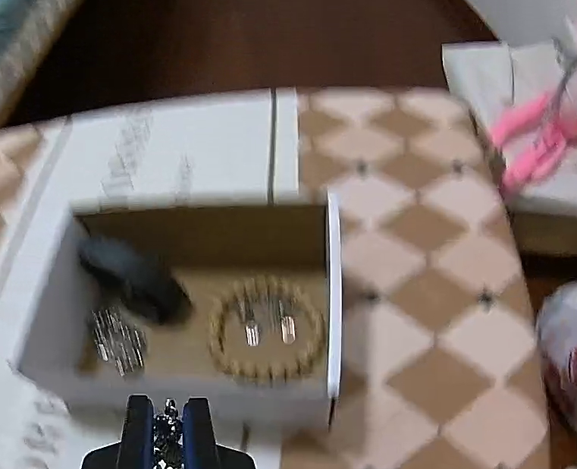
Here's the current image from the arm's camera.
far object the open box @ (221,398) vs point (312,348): point (312,348)
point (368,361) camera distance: 28.5 cm
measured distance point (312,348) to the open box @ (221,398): 8.1 cm
